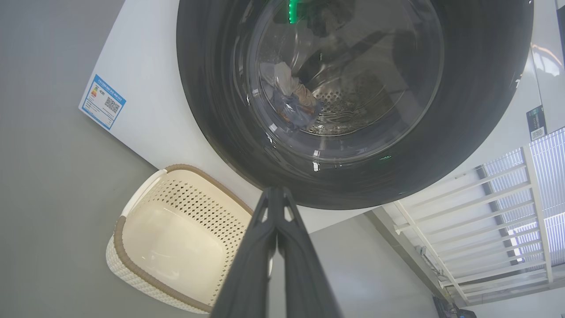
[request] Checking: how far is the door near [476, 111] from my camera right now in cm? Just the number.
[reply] 29.3
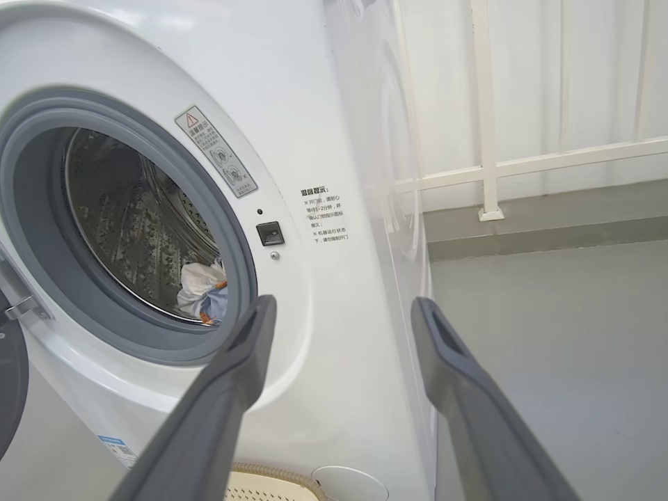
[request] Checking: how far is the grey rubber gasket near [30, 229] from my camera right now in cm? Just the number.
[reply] 40.4
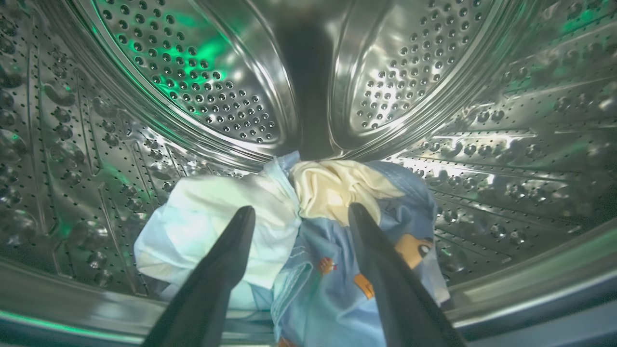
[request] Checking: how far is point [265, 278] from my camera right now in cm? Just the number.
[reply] 13.0
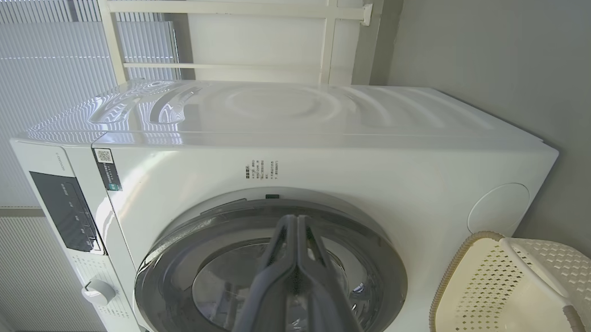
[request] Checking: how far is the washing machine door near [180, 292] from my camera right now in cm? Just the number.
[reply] 46.3
